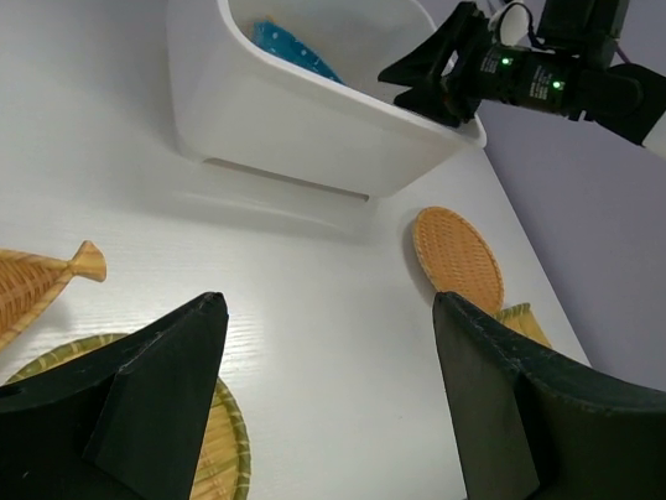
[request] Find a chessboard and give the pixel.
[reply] I can't see the chessboard here.
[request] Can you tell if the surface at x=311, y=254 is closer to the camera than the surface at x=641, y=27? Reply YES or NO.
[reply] YES
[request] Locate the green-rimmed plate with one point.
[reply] x=217, y=463
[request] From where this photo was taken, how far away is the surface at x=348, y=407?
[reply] 46.6 cm or so.
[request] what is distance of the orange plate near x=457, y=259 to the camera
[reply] Approximately 69.7 cm.
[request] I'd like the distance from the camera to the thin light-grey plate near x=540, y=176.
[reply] I don't see a thin light-grey plate.
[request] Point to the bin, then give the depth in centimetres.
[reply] x=306, y=116, 45.6 cm
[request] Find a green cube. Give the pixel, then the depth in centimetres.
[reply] This photo doesn't show any green cube.
